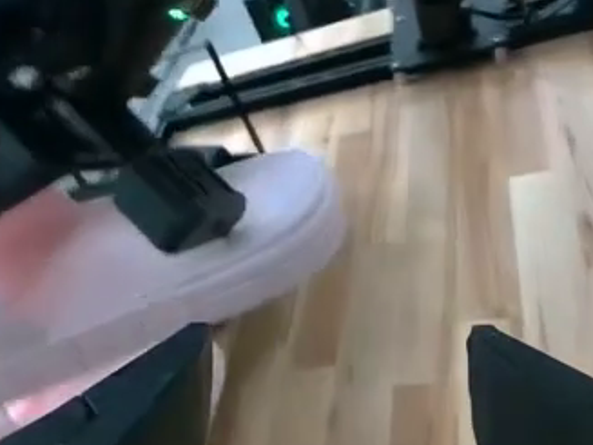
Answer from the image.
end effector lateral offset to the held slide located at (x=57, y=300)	left 10.1 cm
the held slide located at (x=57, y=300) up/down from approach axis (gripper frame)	down 3.8 cm
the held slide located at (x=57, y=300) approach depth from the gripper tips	10.7 cm
